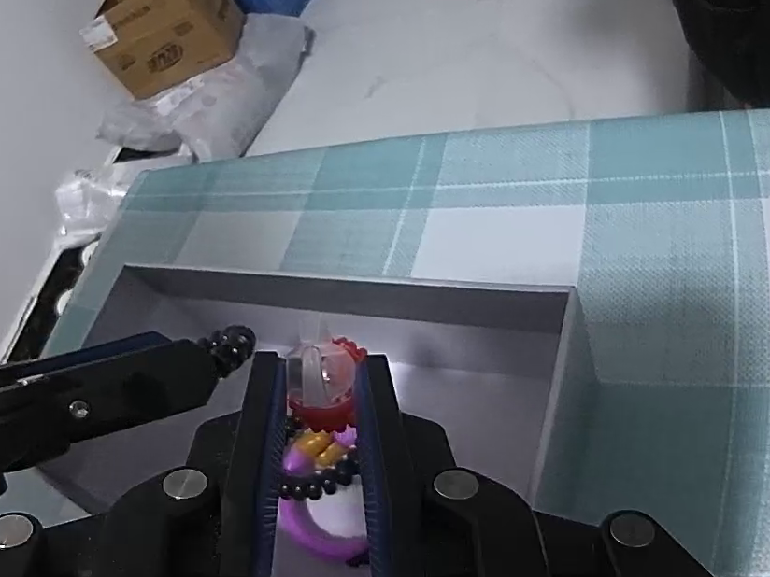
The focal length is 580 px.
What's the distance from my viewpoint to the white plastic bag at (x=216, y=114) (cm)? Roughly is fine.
106cm.
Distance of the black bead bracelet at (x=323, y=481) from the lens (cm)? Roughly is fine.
17cm.
